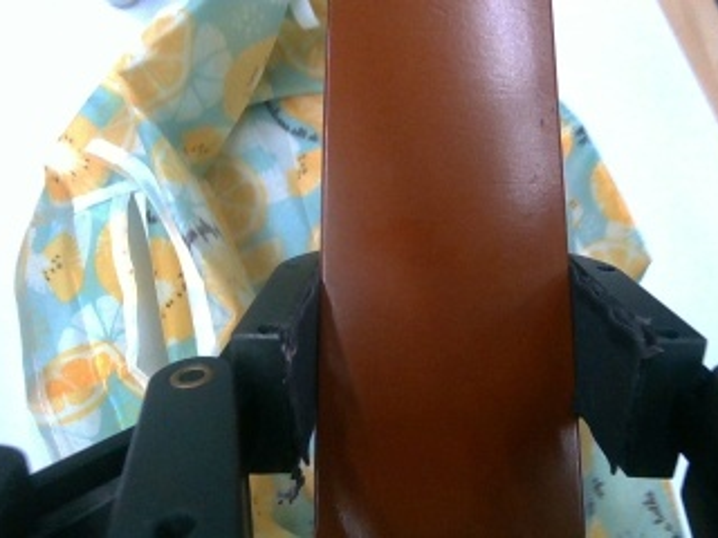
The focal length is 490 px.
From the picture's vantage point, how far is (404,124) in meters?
0.10

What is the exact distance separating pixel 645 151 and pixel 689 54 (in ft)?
0.30

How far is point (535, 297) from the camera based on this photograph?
90mm

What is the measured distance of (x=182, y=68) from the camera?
0.18 metres

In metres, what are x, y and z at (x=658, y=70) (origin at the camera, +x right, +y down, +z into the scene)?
(0.198, -0.131, 0.307)

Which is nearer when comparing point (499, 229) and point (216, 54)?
point (499, 229)

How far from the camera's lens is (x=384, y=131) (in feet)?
0.32

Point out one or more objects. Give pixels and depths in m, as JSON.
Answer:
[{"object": "lemon-print bag", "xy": [142, 279], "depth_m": 0.214}, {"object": "brown box", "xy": [440, 270], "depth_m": 0.091}]

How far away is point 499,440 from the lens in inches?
3.37

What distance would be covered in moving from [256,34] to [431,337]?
0.531ft

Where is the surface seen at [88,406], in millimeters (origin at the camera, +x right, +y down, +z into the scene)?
(-108, 56, 202)

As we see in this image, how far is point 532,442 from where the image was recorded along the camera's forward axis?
0.09m

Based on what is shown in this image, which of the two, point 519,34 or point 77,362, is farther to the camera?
point 77,362

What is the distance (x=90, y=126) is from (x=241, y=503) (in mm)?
232

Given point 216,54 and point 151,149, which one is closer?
point 151,149

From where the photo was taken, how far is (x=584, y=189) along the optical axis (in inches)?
9.38

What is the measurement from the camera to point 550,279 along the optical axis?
0.297 feet

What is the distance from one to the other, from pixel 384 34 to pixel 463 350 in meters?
0.07
